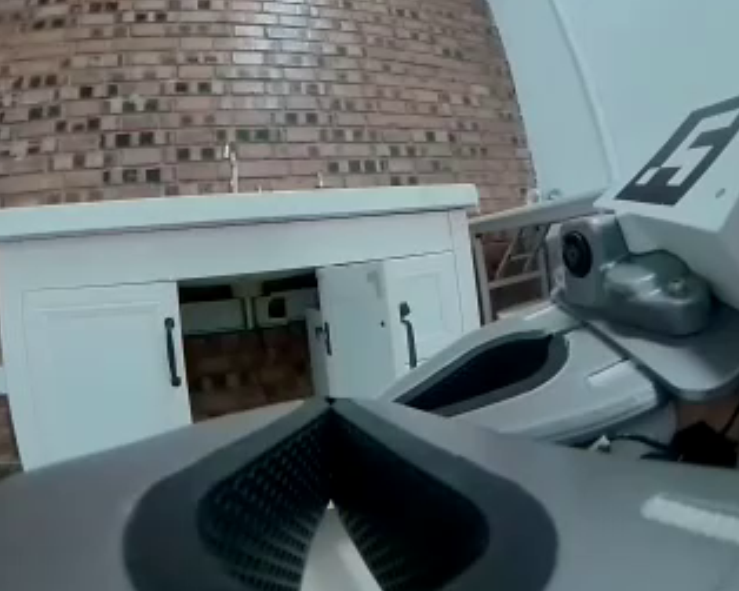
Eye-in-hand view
The distance from the camera to the spot at (368, 194) is 67.6 cm.
Of the spot at (507, 295) and the spot at (417, 286), the camera is farther from the spot at (507, 295).
Taking depth into account, the spot at (368, 194) and the spot at (417, 286) are 22.7 cm apart.
The depth of the spot at (507, 415) is 10.1 cm.
As for the spot at (245, 27) and the spot at (74, 196), the farther away is the spot at (245, 27).
In this image, the depth of the spot at (624, 52) is roughly 104.7 cm.
The direct distance between the spot at (624, 52) and the spot at (507, 295) works out to 108.2 cm.
